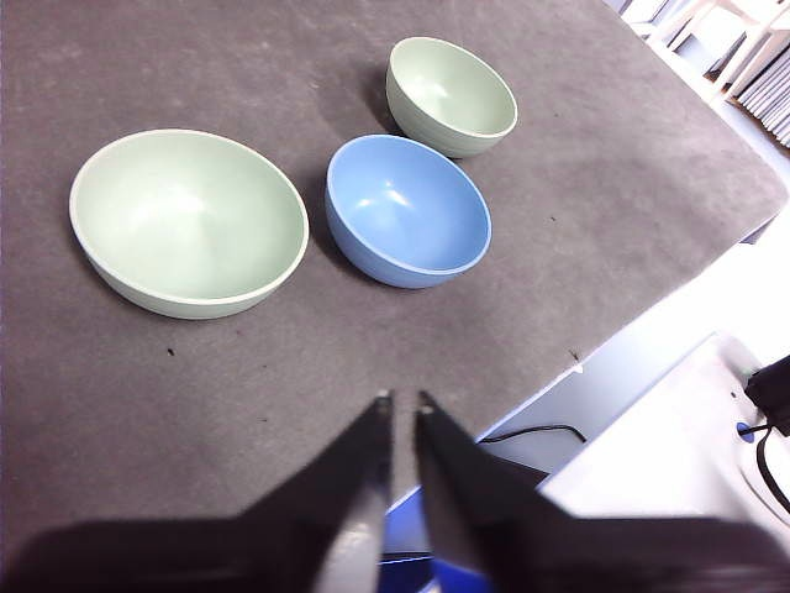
Question: I need the approach-axis distance from the fingertips to the blue bowl seen at x=407, y=210. Answer in a sentence.
Answer: The remaining forward travel before the fingers are even with the blue bowl seen at x=407, y=210 is 37.5 cm.

Question: Please report the left/right offset of the blue bowl seen at x=407, y=210 from the gripper. Answer in a sentence.
Answer: The side offset from the fingertips to the blue bowl seen at x=407, y=210 works out to 0.4 cm right.

